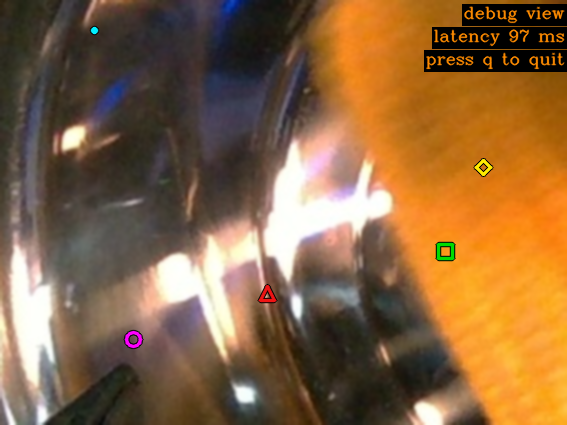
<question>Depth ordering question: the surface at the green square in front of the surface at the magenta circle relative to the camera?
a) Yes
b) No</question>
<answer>a</answer>
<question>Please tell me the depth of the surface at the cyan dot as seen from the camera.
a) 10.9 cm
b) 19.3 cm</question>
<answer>b</answer>
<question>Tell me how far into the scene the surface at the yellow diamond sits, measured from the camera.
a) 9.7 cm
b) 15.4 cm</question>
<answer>b</answer>
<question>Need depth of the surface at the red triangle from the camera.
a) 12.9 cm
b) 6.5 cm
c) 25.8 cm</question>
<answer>c</answer>
